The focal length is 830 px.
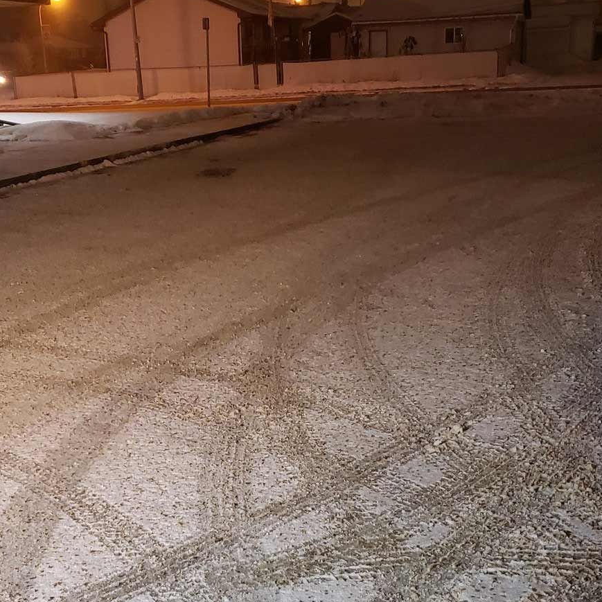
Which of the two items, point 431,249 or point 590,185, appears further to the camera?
point 590,185

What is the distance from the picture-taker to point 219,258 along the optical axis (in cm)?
749

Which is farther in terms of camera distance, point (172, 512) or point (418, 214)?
point (418, 214)

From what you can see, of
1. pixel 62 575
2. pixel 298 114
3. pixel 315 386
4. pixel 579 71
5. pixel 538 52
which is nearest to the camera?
pixel 62 575

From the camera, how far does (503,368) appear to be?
4.89 m

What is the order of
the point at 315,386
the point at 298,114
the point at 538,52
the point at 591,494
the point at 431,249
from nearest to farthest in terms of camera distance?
the point at 591,494 < the point at 315,386 < the point at 431,249 < the point at 298,114 < the point at 538,52

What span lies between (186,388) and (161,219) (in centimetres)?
496

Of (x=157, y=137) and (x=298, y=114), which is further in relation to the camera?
(x=298, y=114)

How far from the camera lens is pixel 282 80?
144 ft

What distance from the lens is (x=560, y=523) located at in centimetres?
335

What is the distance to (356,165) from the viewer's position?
42.9ft

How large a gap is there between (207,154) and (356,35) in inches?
1743

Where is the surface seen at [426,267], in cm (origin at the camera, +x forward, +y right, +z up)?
(708, 104, 28)

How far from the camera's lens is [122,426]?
412 cm

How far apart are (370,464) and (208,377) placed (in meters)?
1.33

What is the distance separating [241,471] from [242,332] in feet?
6.28

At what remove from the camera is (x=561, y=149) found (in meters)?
14.2

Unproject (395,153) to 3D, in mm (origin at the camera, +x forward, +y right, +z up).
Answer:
(14424, 1600, 2516)

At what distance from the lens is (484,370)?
4.87 metres

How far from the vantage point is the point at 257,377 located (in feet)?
15.6

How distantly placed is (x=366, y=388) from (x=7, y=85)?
1989 inches

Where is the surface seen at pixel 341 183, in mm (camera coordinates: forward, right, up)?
(11376, 532, 1595)

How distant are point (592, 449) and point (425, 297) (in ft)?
7.97
